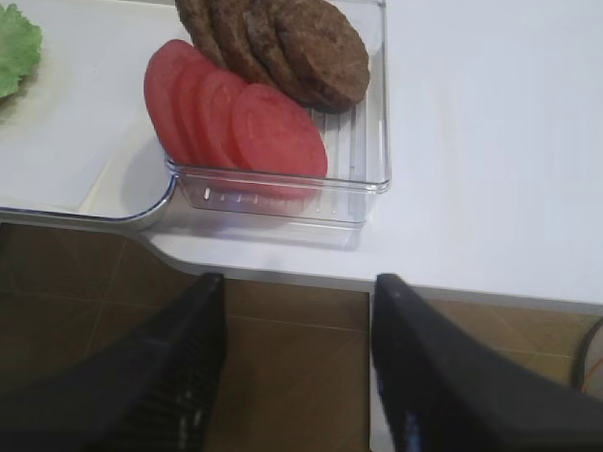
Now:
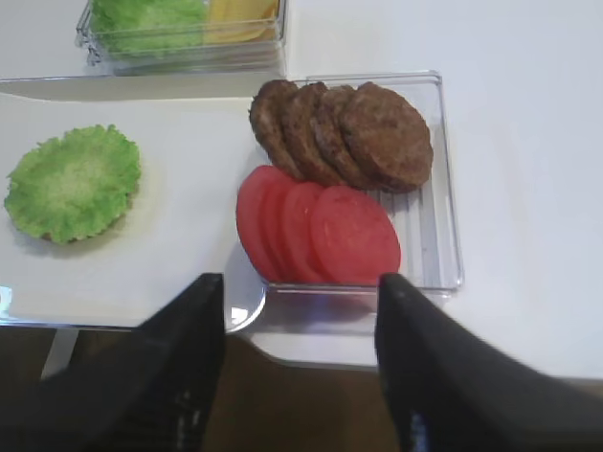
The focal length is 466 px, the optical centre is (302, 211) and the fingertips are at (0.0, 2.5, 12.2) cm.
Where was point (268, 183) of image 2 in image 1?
[186, 60]
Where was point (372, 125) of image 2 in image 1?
[310, 30]
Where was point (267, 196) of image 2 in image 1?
[184, 72]
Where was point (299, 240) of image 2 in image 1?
[217, 125]
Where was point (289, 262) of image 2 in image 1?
[203, 144]
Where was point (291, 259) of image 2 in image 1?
[206, 140]
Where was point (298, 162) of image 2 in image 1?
[224, 52]
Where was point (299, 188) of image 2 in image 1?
[222, 74]
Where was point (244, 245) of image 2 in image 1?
[152, 118]
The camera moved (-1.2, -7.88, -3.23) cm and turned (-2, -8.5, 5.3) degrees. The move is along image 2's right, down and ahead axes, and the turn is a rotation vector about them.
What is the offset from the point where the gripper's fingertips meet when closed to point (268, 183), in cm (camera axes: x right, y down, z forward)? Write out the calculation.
In image 1: (186, 60)
Lens distortion: small
With the camera's turn undone = (186, 60) rotated by (2, 8.5, -5.3) degrees = (242, 54)
Shift in y = 54 − 183 = -129 px
Pixels from centre = 54 − 211 = -157 px
Depth = (focal length × move down − pixels from centre × move ahead) / shift = (466 × (-7.88) − (-157) × (-3.23)) / (-129) = (-3672.08 − 507.11) / (-129) = -4179.19 / (-129) = 32.4 cm
Right of the camera = (x − centre x) × depth / focal length = (268 − 302) × 32.4 / 466 = -2.4 cm
Down from the camera = (y − centre y) × depth / focal length = (183 − 211) × 32.4 / 466 = -1.9 cm
Offset = (right, down, depth) − fingertips = (-2.4, -1.9, 32.4) − (0.0, 2.5, 12.2) = (-2.4, -4.4, 20.2) cm
Between the fingers? no
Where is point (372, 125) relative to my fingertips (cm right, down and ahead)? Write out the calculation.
In image 1: (310, 30)
Lens distortion: small
With the camera's turn undone = (310, 30) rotated by (2, 8.5, -5.3) degrees = (362, 6)
Shift in y = 6 − 125 = -119 px
Pixels from centre = 6 − 211 = -205 px
Depth = (focal length × move down − pixels from centre × move ahead) / shift = (466 × (-7.88) − (-205) × (-3.23)) / (-119) = (-3672.08 − 662.15) / (-119) = -4334.23 / (-119) = 36.4 cm
Right of the camera = (x − centre x) × depth / focal length = (372 − 302) × 36.4 / 466 = 5.5 cm
Down from the camera = (y − centre y) × depth / focal length = (125 − 211) × 36.4 / 466 = -6.7 cm
Offset = (right, down, depth) − fingertips = (5.5, -6.7, 36.4) − (0.0, 2.5, 12.2) = (5.5, -9.2, 24.2) cm
Between the fingers? no
